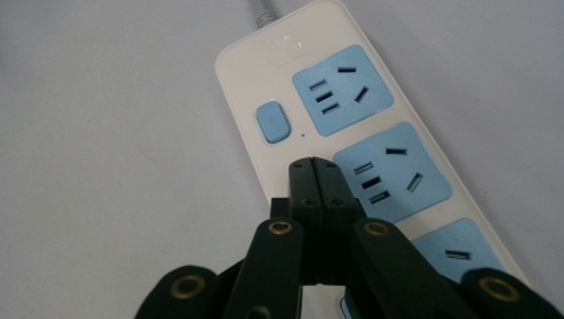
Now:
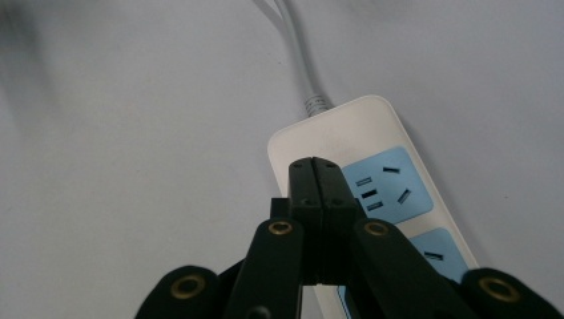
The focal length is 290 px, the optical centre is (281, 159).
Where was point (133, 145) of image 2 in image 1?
[84, 96]
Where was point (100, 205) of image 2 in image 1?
[51, 161]
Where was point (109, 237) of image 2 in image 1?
[62, 192]
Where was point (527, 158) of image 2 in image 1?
[499, 56]
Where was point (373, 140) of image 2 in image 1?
[327, 42]
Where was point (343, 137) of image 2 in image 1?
[296, 44]
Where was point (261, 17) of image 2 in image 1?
out of view
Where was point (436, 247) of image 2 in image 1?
[401, 142]
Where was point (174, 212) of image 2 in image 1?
[129, 157]
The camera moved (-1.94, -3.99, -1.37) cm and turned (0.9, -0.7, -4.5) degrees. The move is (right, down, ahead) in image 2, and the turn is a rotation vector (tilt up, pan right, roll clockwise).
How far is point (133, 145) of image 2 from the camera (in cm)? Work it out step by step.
Match in image 1: (84, 96)
Lens distortion: small
Without the rotation = (84, 96) rotated by (-0.9, 0.7, 4.5) degrees = (95, 86)
Shift in y = 86 - 145 = -59 px
Pixels from centre = 86 - 159 = -73 px
Depth = (focal length * move down - pixels from centre * move ahead) / shift = (290 * (-3.99) - (-73) * (-1.37)) / (-59) = (-1157.1 - 100.01) / (-59) = -1257.11 / (-59) = 21.3 cm
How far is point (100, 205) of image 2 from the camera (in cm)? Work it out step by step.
Match in image 1: (51, 161)
Lens distortion: small
Without the rotation = (51, 161) rotated by (-0.9, 0.7, 4.5) degrees = (57, 148)
Shift in y = 148 - 205 = -57 px
Pixels from centre = 148 - 159 = -11 px
Depth = (focal length * move down - pixels from centre * move ahead) / shift = (290 * (-3.99) - (-11) * (-1.37)) / (-57) = (-1157.1 - 15.07) / (-57) = -1172.17 / (-57) = 20.6 cm
